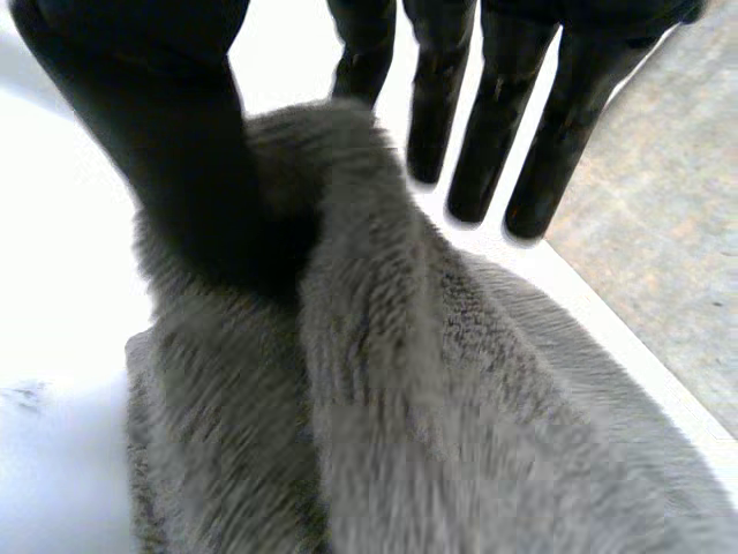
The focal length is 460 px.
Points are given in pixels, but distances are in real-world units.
<question>Work out how far the point at [672, 113] is from the point at [559, 270].</question>
<answer>The distance is about 29.6 centimetres.</answer>
<question>Is the point at [717, 302] set back farther from the camera than the point at [559, 270]? Write 1 for yes and 0 for no.</question>
<answer>0</answer>
<question>Report the depth value at the point at [701, 60].</question>
<answer>It's about 66.6 centimetres away.</answer>
<question>Along the viewing direction, how far away is the point at [550, 242]?</question>
<answer>The depth is 78.9 centimetres.</answer>
<question>Find the distance between the point at [733, 237] and the camera.</question>
<answer>57.1 centimetres from the camera.</answer>
<question>Say the depth of the point at [672, 113].</question>
<answer>67.8 centimetres from the camera.</answer>
<question>Less than 100 centimetres between the lens and the point at [715, 209]? Write 1 for yes and 0 for no.</question>
<answer>1</answer>
